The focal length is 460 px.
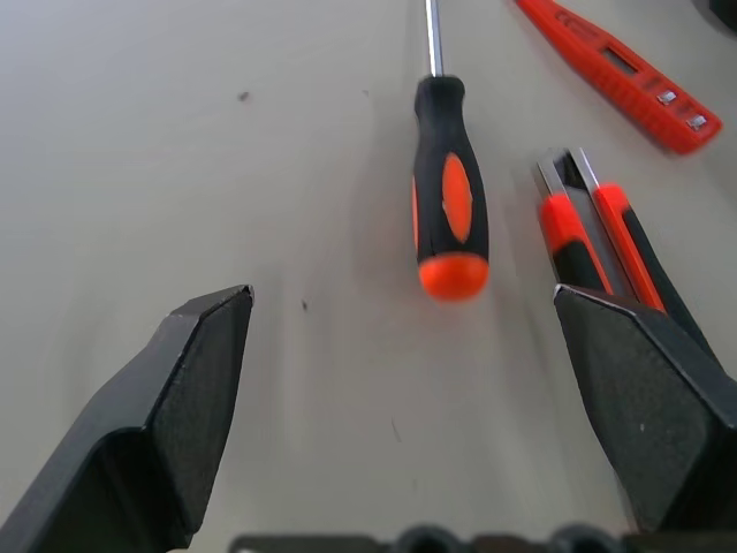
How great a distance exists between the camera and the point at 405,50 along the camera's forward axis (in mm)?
169

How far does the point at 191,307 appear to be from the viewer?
82mm

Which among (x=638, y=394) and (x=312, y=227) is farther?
(x=312, y=227)

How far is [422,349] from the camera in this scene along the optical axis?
129 millimetres

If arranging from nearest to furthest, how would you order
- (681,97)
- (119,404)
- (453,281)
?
(119,404), (453,281), (681,97)

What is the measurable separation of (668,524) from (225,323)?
79 millimetres

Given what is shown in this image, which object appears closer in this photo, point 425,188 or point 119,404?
point 119,404

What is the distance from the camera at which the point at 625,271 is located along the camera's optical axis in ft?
0.446

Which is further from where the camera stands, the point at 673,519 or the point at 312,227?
the point at 312,227

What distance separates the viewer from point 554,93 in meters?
0.167

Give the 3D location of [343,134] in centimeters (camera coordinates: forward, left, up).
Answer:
(15.5, 0.8, 5.0)

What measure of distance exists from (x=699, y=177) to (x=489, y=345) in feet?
0.313

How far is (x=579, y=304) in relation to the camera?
9.4cm

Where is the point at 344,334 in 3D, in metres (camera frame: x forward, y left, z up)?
(0.130, 0.007, -0.016)

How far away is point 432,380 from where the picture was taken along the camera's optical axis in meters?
0.125

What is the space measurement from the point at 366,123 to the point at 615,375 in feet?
0.375

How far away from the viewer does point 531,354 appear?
0.128 meters

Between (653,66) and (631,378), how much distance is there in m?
0.146

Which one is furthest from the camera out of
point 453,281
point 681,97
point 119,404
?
point 681,97

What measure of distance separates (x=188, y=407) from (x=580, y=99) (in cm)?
16.8

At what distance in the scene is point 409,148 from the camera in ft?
0.508

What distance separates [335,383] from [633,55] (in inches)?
6.15

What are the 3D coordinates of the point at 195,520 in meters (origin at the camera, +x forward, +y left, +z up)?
(0.069, 0.027, -0.037)
